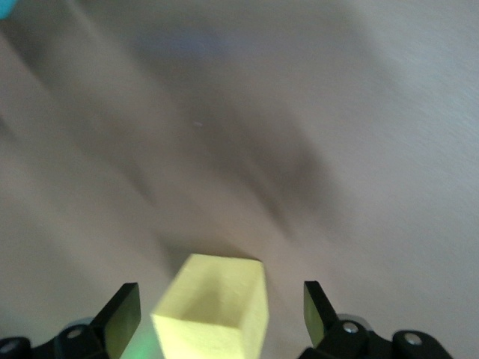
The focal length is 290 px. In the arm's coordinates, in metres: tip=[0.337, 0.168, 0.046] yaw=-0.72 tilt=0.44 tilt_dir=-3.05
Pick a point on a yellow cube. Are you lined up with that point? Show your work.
Yellow cube: at (217, 314)
Going straight down, the gripper lands at: (246, 236)
Offset right in the picture ~ -0.002 m
Offset up in the picture ~ -0.019 m
Picture right, in the arm's axes = (cos(yaw), sin(yaw)) = (cos(-0.72), sin(-0.72)) = (0.752, -0.659)
Picture up, in the arm's axes = (-sin(yaw), cos(yaw)) = (0.659, 0.752)
Move = offset right * picture right + offset up * picture up = -0.002 * (0.752, -0.659) + (-0.019) * (0.659, 0.752) = (-0.014, -0.013) m
Goal = tip + move = (0.337, 0.168) + (-0.014, -0.013) = (0.323, 0.155) m
Distance to move = sqrt((-0.014)**2 + (-0.013)**2) = 0.019 m
Lined up (within 0.02 m)? 0.019 < 0.02, so yes
